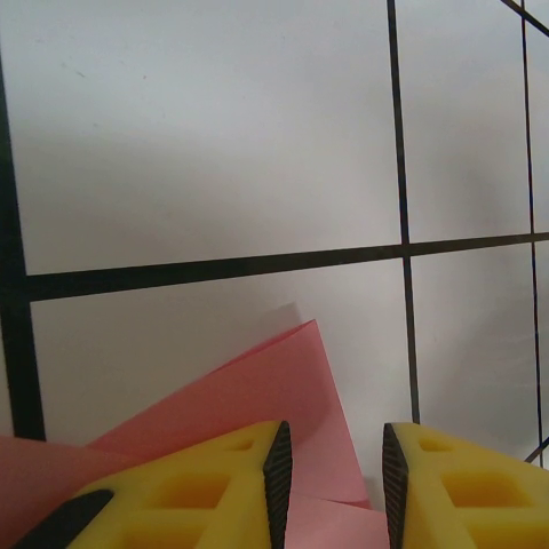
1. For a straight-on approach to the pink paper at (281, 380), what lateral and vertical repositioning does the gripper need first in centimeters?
Left: 1.2 centimetres, up: 0.6 centimetres
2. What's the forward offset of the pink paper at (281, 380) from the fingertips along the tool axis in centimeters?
1.3 centimetres
